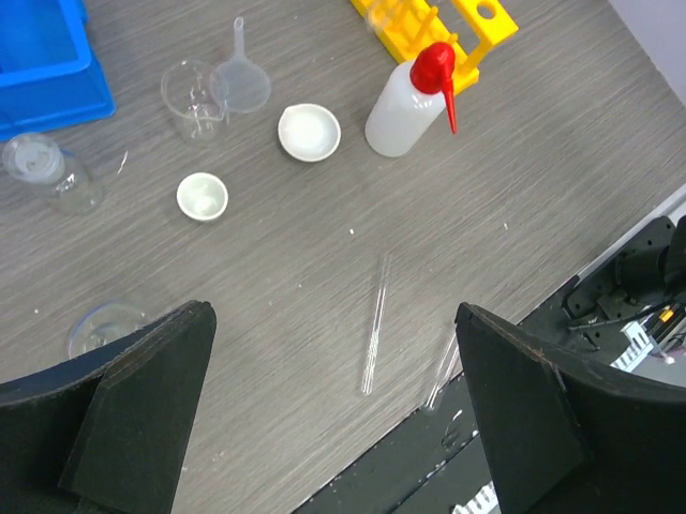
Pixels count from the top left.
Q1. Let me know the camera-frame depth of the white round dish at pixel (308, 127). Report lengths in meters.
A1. About 0.448 meters.

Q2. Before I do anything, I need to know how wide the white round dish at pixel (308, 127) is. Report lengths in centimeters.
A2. About 6.4 centimeters.

